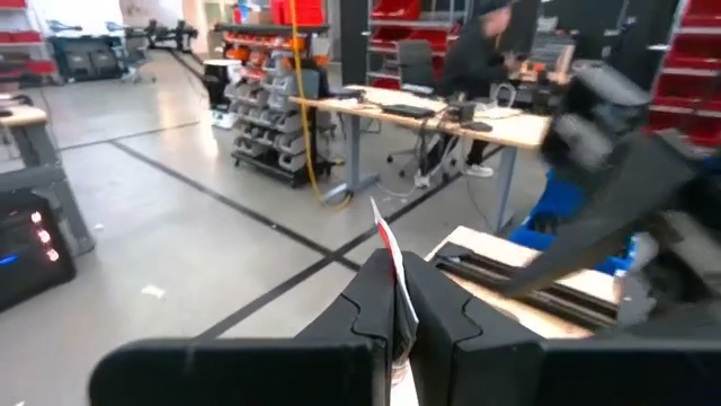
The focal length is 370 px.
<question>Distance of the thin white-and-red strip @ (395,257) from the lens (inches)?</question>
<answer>The distance from the camera to the thin white-and-red strip @ (395,257) is 3.9 inches.</answer>
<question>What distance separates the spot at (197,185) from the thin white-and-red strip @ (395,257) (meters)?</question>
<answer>The vector from the spot at (197,185) to the thin white-and-red strip @ (395,257) has a length of 3.344 meters.</answer>
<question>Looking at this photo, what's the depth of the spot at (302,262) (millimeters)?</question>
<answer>Along the camera's viewing axis, the spot at (302,262) is 2186 millimeters out.</answer>
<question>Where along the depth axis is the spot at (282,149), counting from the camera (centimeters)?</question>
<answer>In this image, the depth of the spot at (282,149) is roughly 297.3 centimeters.</answer>
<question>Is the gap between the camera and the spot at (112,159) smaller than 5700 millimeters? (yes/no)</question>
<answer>yes</answer>
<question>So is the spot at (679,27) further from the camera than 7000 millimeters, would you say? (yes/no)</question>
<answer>no</answer>
